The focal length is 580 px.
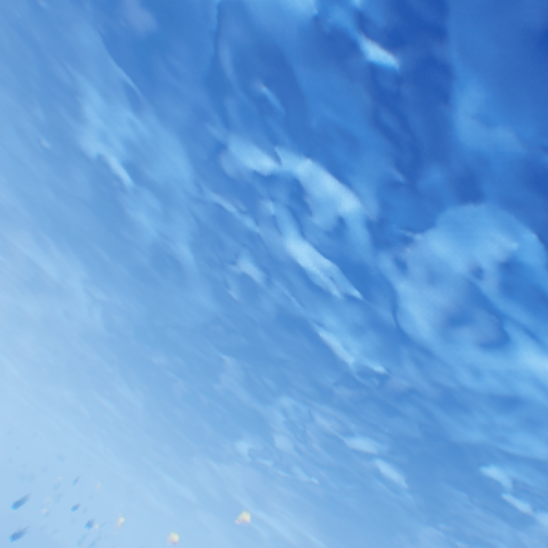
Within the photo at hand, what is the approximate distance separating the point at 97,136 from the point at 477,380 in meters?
12.1

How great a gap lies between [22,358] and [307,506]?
2526 cm

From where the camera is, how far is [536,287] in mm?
10794

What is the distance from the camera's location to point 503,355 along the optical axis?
41.5 ft

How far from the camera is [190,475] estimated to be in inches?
1493

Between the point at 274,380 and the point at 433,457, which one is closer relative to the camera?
the point at 433,457

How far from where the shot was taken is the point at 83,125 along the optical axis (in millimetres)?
16772

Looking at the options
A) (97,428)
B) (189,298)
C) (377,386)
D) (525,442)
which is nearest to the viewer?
(525,442)

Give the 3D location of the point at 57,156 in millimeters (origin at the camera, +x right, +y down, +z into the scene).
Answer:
(-6714, -3729, 18984)

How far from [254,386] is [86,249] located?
8.18 m

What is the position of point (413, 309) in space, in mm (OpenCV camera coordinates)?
(3316, 827, 13457)

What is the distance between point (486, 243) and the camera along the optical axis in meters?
10.8

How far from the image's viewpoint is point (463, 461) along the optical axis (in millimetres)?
16750

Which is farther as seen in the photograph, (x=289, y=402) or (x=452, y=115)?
(x=289, y=402)

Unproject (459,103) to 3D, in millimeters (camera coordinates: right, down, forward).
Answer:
(3042, -2780, 9207)

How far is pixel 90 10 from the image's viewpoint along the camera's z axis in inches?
521

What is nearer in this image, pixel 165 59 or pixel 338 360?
pixel 165 59

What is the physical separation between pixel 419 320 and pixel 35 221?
659 inches

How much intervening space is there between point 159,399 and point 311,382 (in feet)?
44.6

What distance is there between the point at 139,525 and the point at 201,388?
50.9 m

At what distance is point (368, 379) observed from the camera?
1682 cm

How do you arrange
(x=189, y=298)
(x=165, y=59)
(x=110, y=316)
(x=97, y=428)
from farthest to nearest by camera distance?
(x=97, y=428), (x=110, y=316), (x=189, y=298), (x=165, y=59)

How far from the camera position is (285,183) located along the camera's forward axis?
43.3ft
